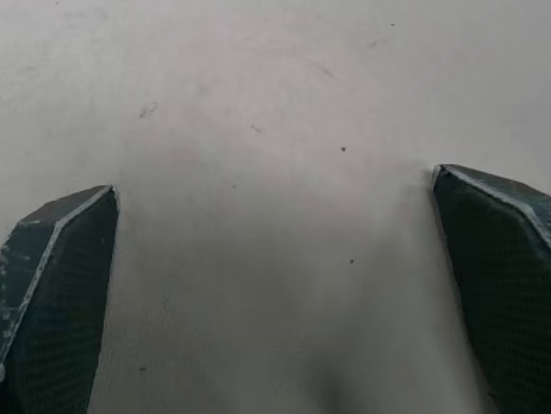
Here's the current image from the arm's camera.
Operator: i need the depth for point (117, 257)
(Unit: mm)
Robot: 102 millimeters
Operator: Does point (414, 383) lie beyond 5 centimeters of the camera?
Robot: yes
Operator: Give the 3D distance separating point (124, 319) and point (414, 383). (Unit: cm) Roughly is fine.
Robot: 5 centimeters
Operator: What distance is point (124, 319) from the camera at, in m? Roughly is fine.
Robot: 0.09 meters
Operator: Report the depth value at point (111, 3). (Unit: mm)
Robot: 127 millimeters
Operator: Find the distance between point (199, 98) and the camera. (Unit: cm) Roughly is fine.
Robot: 12 centimeters
